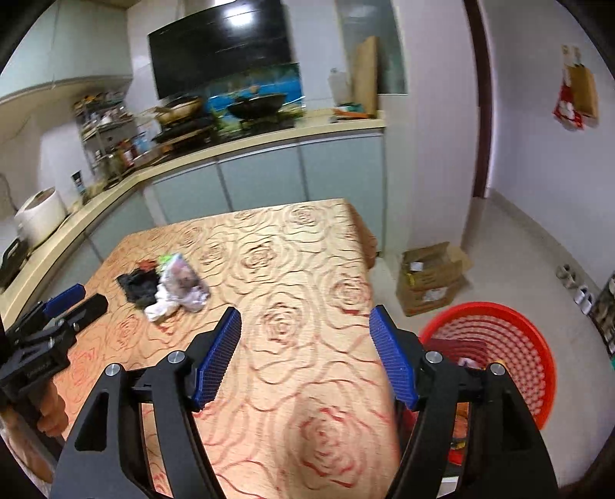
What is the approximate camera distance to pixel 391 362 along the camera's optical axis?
85 mm

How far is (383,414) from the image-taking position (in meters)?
0.166

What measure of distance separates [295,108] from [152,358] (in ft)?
4.768

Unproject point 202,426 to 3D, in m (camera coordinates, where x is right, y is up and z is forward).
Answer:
(-0.103, -0.174, 0.171)

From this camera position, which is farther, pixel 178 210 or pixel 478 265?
pixel 478 265

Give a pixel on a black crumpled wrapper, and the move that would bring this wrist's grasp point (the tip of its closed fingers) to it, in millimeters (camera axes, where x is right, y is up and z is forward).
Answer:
(138, 287), offset (-259, -18, 167)

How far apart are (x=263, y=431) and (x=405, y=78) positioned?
93.3 centimetres

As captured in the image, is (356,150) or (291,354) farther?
(356,150)

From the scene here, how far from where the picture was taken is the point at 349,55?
1031 millimetres

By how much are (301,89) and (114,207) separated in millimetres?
1220

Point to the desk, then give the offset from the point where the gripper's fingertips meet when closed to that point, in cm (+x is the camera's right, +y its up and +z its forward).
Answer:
(291, 268), offset (-2.2, 1.2, 21.9)

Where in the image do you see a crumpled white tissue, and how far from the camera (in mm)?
[163,304], 291 mm

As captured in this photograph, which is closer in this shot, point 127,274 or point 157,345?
point 157,345

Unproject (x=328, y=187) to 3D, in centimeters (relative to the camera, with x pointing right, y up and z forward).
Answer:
(10.0, 29.2, 104.7)

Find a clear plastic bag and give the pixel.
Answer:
(183, 283)

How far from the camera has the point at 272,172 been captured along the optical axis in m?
0.980

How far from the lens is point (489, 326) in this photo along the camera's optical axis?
0.778ft

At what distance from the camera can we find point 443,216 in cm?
87.6

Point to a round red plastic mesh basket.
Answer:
[511, 345]

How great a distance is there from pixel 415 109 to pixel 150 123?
1.554 meters

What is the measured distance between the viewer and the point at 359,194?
108.0 centimetres

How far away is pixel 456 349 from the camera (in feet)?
0.879
